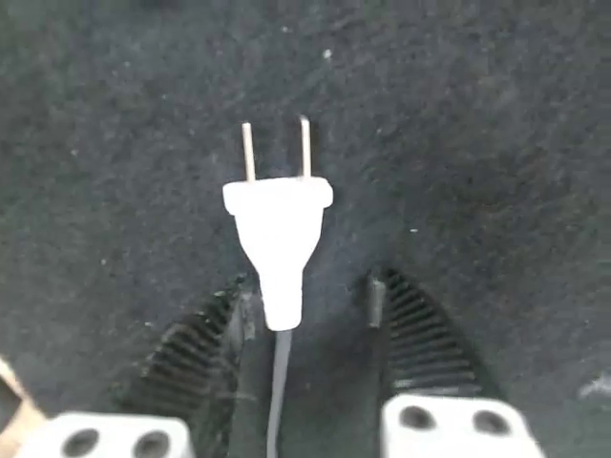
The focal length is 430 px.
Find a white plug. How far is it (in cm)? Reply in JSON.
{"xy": [277, 212], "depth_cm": 10.3}
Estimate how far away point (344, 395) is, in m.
0.134
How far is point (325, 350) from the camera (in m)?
0.126
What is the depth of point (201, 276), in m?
0.112
